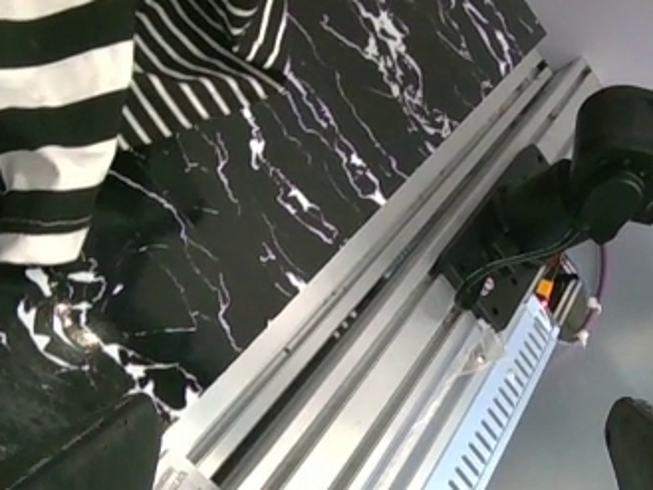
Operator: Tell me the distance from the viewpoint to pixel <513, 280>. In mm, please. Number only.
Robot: 561
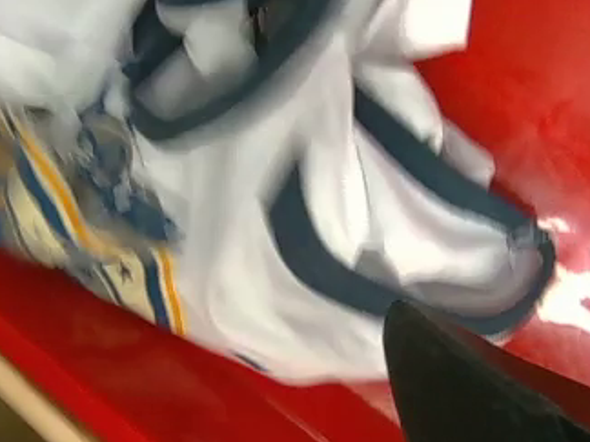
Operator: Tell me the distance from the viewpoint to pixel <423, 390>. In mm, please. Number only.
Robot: 129
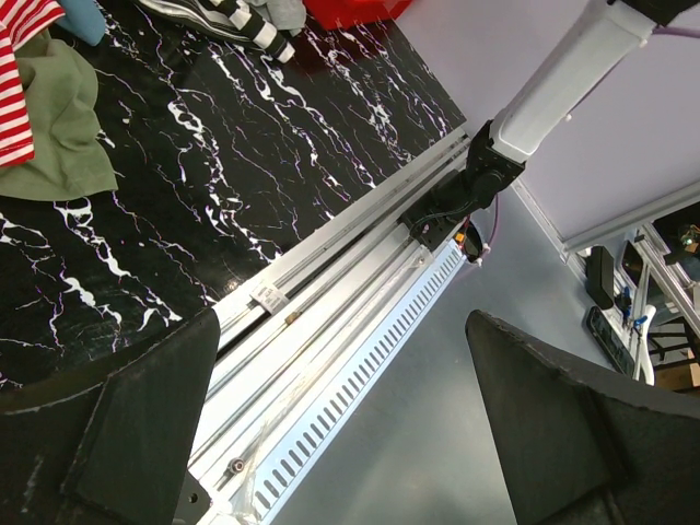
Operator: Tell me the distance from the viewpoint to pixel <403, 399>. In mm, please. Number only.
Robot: 480
